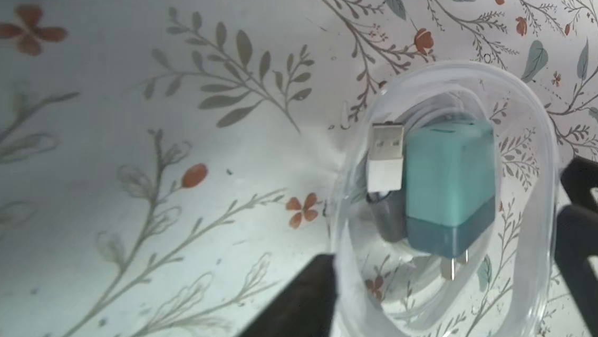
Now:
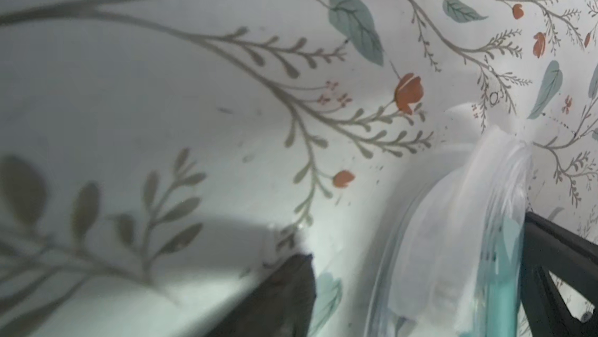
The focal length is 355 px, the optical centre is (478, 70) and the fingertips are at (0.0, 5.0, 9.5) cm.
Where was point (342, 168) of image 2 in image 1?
[384, 79]
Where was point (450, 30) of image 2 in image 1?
[448, 5]
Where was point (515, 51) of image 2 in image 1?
[501, 27]
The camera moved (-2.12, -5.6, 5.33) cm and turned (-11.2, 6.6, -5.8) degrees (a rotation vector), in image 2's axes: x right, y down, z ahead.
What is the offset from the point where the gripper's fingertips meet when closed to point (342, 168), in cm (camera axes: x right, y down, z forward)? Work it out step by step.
In image 1: (384, 79)
Lens distortion: small
Corrected for the turn = (384, 79) rotated by (11.2, -6.6, 5.8) degrees = (340, -4)
Disparity in y = -4 - 168 = -172 px
Pixels from centre = -4 - 70 = -74 px
Depth = (focal length * move down - pixels from centre * move ahead) / disparity = (355 * (-5.6) - (-74) * 5.33) / (-172) = (-1988 - (-394.42)) / (-172) = -1593.58 / (-172) = 9.3 cm
Right of the camera: about -3.6 cm
Down from the camera: about 2.4 cm
Offset = (right, down, depth) - fingertips = (-3.6, 2.4, 9.3) - (0.0, 5.0, 9.5) = (-3.6, -2.6, -0.2) cm
Between the fingers? no
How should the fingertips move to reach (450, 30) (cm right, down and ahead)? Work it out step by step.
In image 1: (448, 5)
Lens distortion: small
Corrected for the turn = (448, 5) rotated by (11.2, -6.6, 5.8) degrees = (414, -77)
Disparity in y = -77 - 30 = -107 px
Pixels from centre = -77 - 70 = -147 px
Depth = (focal length * move down - pixels from centre * move ahead) / disparity = (355 * (-5.6) - (-147) * 5.33) / (-107) = (-1988 - (-783.51)) / (-107) = -1204.49 / (-107) = 11.3 cm
Right of the camera = (x - centre x) * depth / focal length = (450 - 478) * 11.3 / 355 = -0.9 cm
Down from the camera = (y - centre y) * depth / focal length = (30 - 70) * 11.3 / 355 = -1.3 cm
Offset = (right, down, depth) - fingertips = (-0.9, -1.3, 11.3) - (0.0, 5.0, 9.5) = (-0.9, -6.3, 1.8) cm
Between the fingers? no
